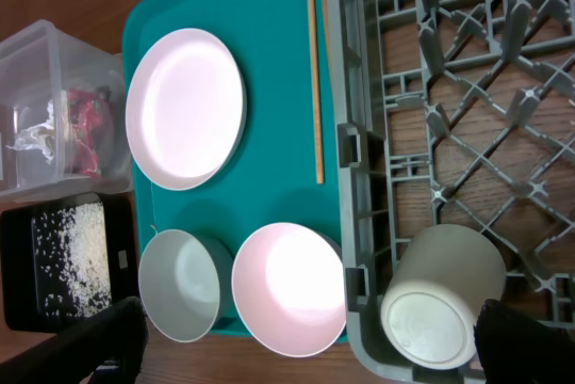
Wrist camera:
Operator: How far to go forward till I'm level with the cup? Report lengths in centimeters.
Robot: around 7.4 centimetres
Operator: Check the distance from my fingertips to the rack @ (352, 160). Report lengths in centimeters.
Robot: around 15.6 centimetres
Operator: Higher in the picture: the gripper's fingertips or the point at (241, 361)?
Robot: the gripper's fingertips
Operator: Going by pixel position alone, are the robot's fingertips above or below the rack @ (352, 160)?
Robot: below
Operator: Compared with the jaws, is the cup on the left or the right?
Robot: right
